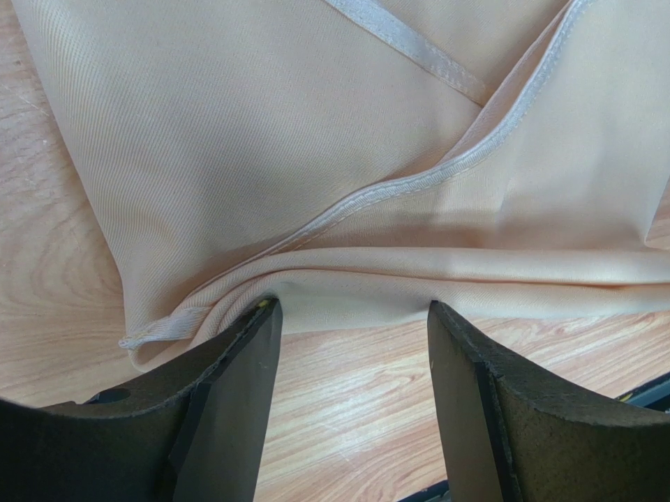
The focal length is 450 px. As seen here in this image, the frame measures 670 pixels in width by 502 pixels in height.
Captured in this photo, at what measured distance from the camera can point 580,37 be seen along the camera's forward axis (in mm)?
159

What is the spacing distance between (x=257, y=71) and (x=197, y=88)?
0.017m

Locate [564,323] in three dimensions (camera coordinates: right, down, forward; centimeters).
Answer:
(11.9, 3.8, 22.8)

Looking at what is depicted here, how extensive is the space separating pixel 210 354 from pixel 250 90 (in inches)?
2.95

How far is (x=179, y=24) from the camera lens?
0.117 m

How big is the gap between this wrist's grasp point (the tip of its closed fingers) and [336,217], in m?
0.033

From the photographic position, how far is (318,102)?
0.137 m

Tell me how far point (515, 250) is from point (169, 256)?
124 millimetres

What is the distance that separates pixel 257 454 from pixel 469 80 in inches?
5.24

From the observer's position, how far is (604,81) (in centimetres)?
17.0

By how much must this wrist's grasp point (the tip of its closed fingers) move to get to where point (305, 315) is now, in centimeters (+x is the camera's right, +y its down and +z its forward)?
(-1.6, 0.2, 0.8)

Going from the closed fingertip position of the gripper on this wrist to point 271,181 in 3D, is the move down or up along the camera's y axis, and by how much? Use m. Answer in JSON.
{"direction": "up", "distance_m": 0.042}

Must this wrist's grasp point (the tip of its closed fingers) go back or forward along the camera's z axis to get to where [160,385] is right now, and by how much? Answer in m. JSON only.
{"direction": "back", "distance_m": 0.068}

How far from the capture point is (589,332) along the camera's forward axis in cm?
23.9

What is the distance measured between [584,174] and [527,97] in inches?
1.94

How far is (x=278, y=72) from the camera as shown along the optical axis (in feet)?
0.428

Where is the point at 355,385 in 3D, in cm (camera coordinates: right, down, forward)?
(0.9, 5.7, 19.0)

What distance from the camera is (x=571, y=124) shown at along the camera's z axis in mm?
173

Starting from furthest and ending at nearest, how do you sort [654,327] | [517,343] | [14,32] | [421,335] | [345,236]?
[654,327] → [517,343] → [421,335] → [345,236] → [14,32]

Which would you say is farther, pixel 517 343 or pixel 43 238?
pixel 517 343

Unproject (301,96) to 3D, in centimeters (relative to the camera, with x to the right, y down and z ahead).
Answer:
(-1.0, -4.6, 13.5)

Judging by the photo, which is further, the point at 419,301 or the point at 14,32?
the point at 419,301

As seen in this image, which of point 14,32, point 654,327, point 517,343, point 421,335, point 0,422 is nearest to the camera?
point 0,422

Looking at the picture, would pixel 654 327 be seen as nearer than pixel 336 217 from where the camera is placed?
No

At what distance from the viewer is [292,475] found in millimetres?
197

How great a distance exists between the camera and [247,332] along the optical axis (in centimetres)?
11.2

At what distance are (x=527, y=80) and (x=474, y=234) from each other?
5.8cm
